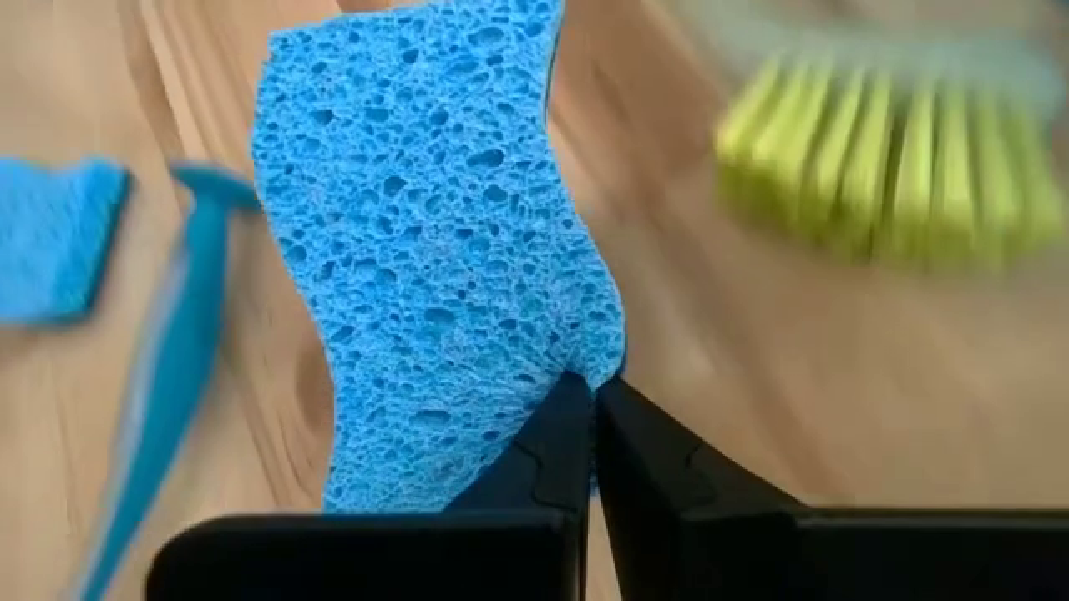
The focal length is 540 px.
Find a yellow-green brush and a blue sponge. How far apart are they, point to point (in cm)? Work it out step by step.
Yellow-green brush: at (832, 164), depth: about 11.1 cm
Blue sponge: at (443, 261), depth: about 11.3 cm
Gap across the image: about 8.3 cm
Depth gap = 11.3 - 11.1 = 0.2 cm
Total distance = sqrt(gap across the image^2 + depth gap^2) = sqrt(8.3^2 + 0.2^2) = 8.3 cm
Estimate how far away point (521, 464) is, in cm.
6.8
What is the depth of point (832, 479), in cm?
12.4
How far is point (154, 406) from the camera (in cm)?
16.9
